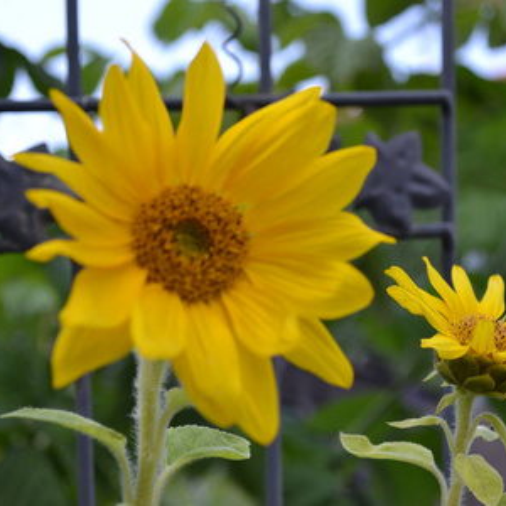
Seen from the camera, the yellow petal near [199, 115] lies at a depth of 506 millimetres.
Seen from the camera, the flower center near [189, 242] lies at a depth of 516 millimetres.
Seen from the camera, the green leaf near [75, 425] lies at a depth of 510 millimetres.
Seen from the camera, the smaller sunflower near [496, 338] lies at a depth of 573 millimetres.
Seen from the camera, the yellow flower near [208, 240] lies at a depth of 510 millimetres.
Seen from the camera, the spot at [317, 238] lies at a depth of 508 millimetres.
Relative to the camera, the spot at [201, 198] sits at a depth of 513 millimetres.
